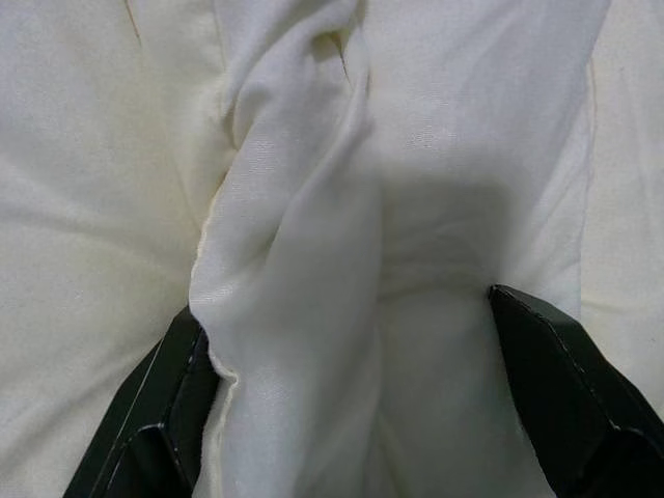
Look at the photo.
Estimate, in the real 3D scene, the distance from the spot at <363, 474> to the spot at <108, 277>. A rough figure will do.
About 7 centimeters

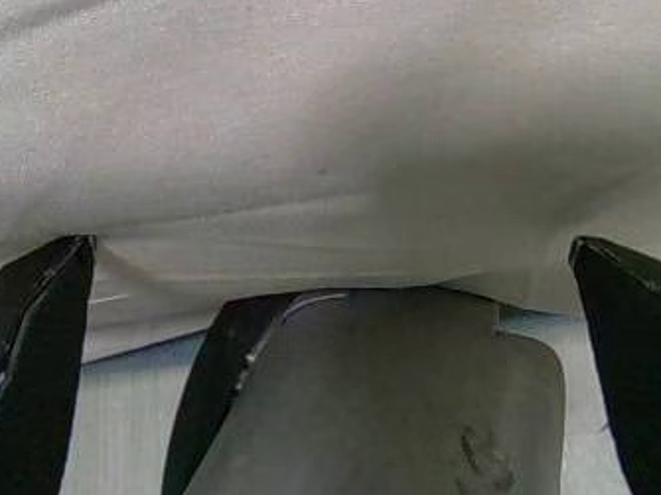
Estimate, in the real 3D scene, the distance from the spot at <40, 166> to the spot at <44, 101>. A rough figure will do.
About 1 centimeter

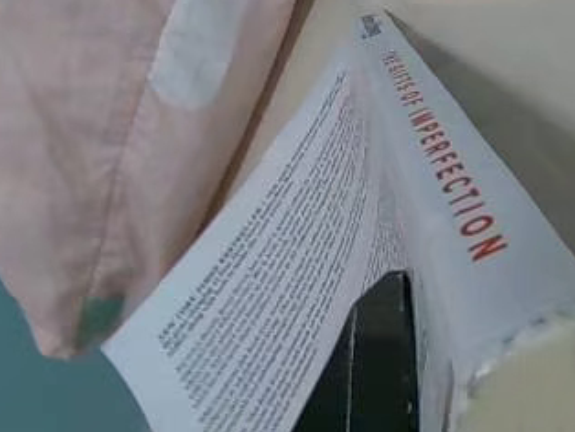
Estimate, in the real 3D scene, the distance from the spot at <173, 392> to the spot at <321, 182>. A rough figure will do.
About 7 centimeters

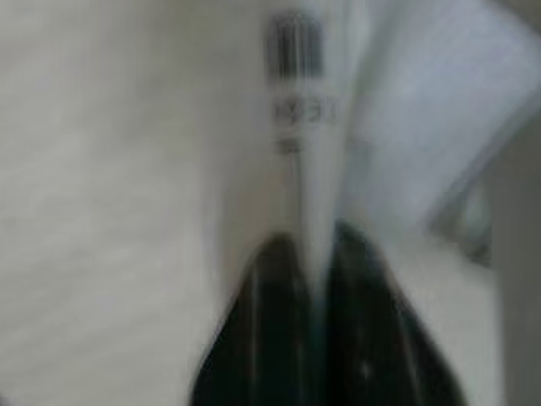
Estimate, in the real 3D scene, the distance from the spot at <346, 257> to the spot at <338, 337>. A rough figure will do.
About 1 centimeter

